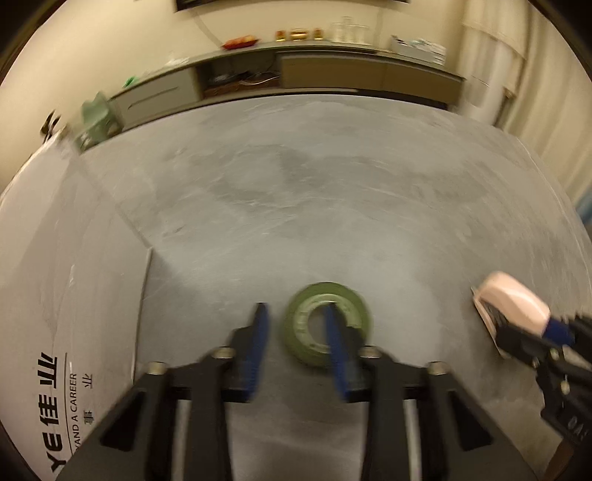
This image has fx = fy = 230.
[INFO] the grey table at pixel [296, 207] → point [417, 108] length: 31.7 centimetres
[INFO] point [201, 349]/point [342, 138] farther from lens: point [342, 138]
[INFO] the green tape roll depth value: 12.1 centimetres
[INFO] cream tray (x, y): cream tray not found
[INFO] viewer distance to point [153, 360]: 11.4 centimetres
